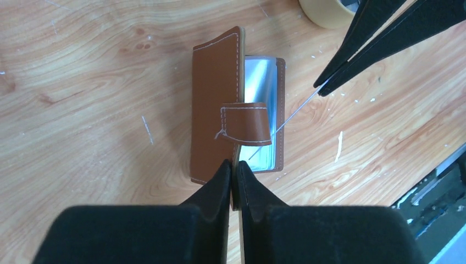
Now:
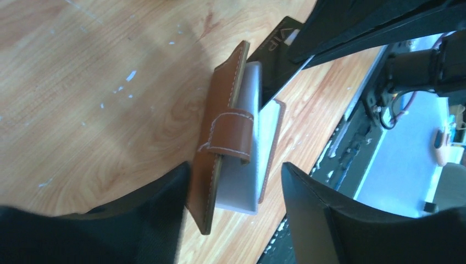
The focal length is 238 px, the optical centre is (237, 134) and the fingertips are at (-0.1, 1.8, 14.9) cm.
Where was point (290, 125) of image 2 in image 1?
[381, 154]
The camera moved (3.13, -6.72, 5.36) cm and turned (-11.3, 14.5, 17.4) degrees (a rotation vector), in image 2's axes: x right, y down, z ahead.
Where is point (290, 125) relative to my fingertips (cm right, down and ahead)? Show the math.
Same point in image 1: (381, 154)
Lens distortion: small
Corrected for the turn = (381, 154) rotated by (11.3, -14.5, -17.4) degrees = (303, 76)
Parallax in y = 76 - 125 = -49 px
Pixels from centre = 76 - 134 = -58 px
Depth = (focal length × move down - pixels from centre × move ahead) / parallax = (238 × (-6.72) - (-58) × 5.36) / (-49) = (-1599.36 - (-310.88)) / (-49) = -1288.48 / (-49) = 26.3 cm
Right of the camera = (x - centre x) × depth / focal length = (290 - 237) × 26.3 / 238 = 5.9 cm
Down from the camera = (y - centre y) × depth / focal length = (125 - 134) × 26.3 / 238 = -1.0 cm
Offset = (right, down, depth) - fingertips = (5.9, -1.0, 26.3) - (-0.1, 1.8, 14.9) = (6.0, -2.8, 11.4) cm
If I closed now, would that point be between the fingertips? no
